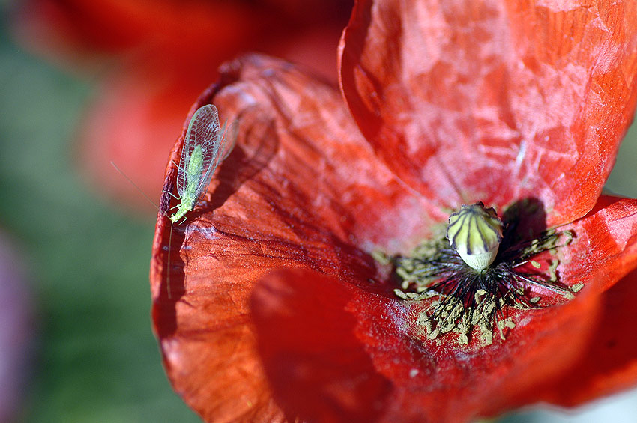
(1) what depth is the green lacewing insect located at <196, 164> at
Solution: about 12.8 centimetres
(2) The crinkled red petal located at <267, 229> — depth?
Solution: about 12.8 centimetres
(3) Find the distance between the poppy flower center and the camera.
Solution: about 13.1 centimetres
